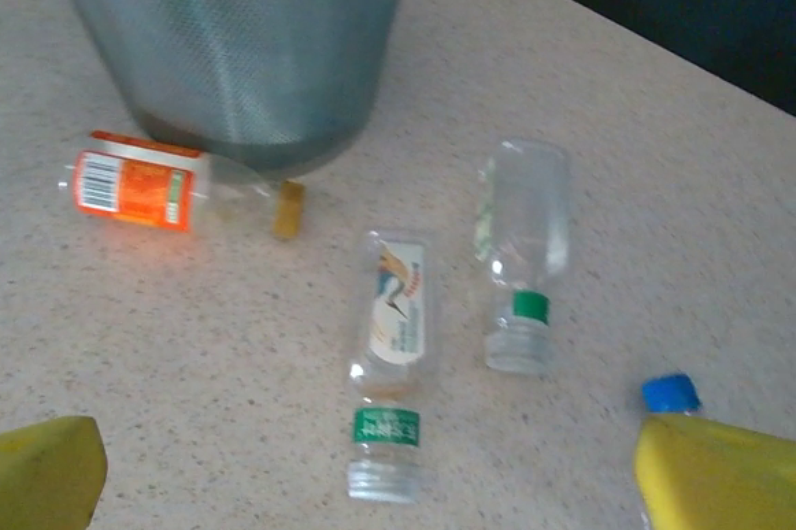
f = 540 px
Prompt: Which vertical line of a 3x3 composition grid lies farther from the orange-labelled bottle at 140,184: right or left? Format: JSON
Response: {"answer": "right"}

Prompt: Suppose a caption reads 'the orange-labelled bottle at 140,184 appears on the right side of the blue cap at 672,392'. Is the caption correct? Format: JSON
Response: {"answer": "no"}

